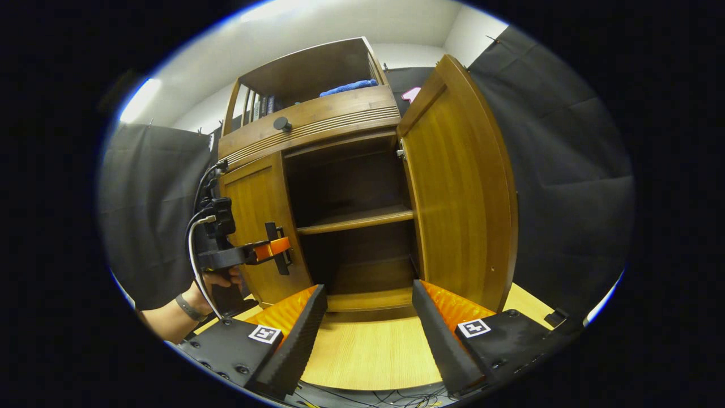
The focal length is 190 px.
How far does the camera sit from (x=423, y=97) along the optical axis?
0.185 metres

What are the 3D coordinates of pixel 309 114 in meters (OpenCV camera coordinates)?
(-0.142, -0.279, 0.398)

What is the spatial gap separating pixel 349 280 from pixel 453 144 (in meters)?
0.646

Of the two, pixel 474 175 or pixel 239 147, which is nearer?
pixel 474 175

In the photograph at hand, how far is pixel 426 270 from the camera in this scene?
1.164 ft

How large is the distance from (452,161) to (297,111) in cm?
42.8

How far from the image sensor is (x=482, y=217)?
0.456ft

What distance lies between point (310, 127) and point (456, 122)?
0.363 metres

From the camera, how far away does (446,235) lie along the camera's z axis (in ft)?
0.774

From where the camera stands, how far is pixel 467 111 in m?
0.116

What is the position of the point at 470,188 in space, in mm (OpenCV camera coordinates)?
(104, -21, 153)

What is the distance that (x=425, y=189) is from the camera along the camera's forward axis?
0.981 feet

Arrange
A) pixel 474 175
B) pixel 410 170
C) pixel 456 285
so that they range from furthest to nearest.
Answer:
pixel 410 170 → pixel 456 285 → pixel 474 175

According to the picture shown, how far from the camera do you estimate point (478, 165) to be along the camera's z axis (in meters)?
0.130

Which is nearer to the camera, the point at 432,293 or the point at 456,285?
the point at 432,293

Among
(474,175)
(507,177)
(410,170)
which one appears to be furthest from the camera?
(410,170)

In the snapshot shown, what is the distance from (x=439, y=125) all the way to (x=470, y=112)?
0.072 metres

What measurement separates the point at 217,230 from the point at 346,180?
58.4 cm

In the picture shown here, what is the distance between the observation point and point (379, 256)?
79.3 centimetres

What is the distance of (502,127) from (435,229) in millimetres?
988

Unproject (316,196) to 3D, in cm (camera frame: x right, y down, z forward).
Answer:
(-20.3, -5.5, 75.2)

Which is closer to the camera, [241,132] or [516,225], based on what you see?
[516,225]

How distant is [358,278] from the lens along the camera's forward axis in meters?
0.653
